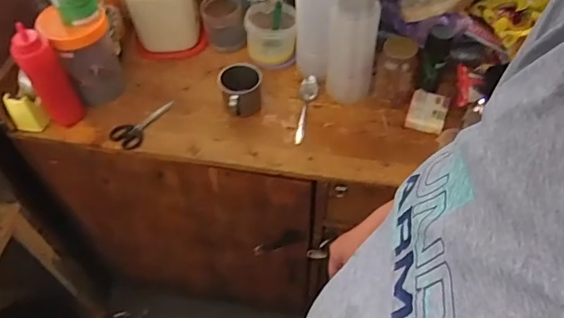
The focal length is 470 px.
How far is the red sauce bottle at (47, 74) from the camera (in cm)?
91.0
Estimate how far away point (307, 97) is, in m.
0.955
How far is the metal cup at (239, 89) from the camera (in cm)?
96.9
